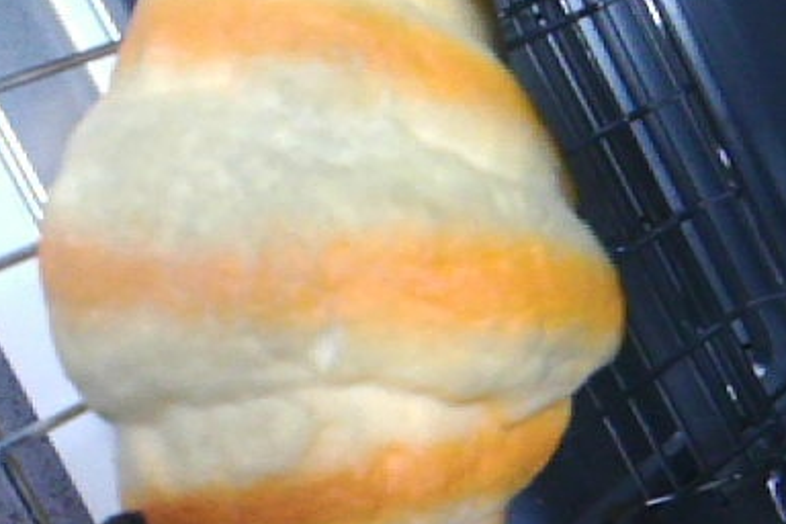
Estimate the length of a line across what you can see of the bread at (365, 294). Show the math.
Physical size ≈ 6.8 cm
Edge pixels: (89, 399), (573, 216)
Apparent size = √((573 − 89)² + (399 − 216)²) = 517 px
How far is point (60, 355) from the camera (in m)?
0.124
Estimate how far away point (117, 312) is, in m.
0.118
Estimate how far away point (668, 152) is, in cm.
29.6
